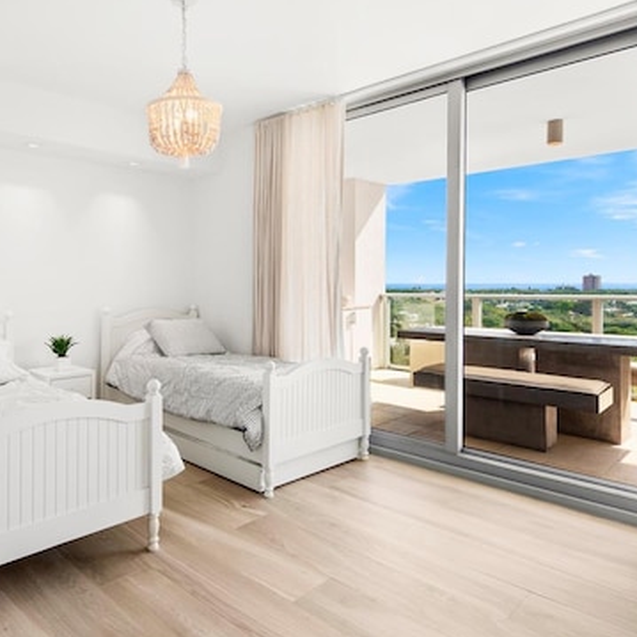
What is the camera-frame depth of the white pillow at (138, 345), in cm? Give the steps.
Edge pixels: (113, 357), (157, 351)
Physical size across the line of sight ≈ 36.0 cm
Apparent size = sqrt((157 - 113)^2 + (357 - 351)^2) = 44 px
Focal length ≈ 570 px
Depth = focal length * physical size / apparent size = 570 * 36.0 / 44 = 466.4 cm
